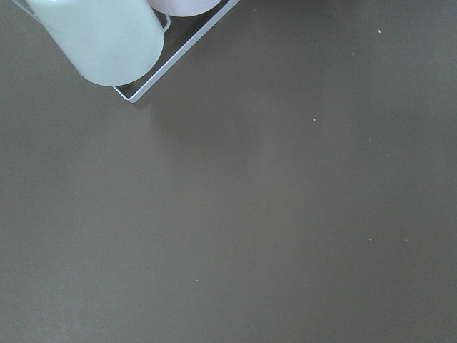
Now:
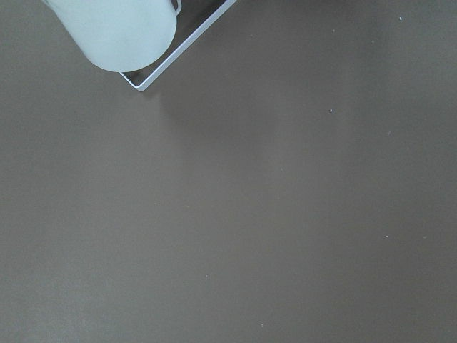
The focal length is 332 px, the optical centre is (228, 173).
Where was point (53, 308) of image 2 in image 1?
[48, 314]
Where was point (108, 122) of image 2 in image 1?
[100, 132]
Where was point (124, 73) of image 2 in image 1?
[116, 87]
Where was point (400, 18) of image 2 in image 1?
[379, 31]
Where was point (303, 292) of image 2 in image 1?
[290, 295]
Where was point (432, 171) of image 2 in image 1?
[412, 177]
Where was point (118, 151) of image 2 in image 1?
[111, 160]
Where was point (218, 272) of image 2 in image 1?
[208, 277]
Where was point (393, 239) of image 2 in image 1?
[377, 243]
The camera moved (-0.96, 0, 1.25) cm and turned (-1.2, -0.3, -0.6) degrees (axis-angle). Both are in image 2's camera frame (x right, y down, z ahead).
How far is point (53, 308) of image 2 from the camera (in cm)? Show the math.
Same point in image 1: (48, 314)
Lens distortion: small
With the camera's turn undone = (48, 314) rotated by (1.2, 0.3, 0.6) degrees = (50, 304)
Disparity in y = 304 - 308 = -4 px, too small to triangulate
Depth ≈ 33.6 cm
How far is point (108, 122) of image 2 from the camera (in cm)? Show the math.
Same point in image 1: (100, 132)
Lens distortion: small
With the camera's turn undone = (100, 132) rotated by (1.2, 0.3, 0.6) degrees = (102, 124)
Disparity in x = 102 - 108 = -6 px, too small to triangulate
Depth ≈ 32.9 cm
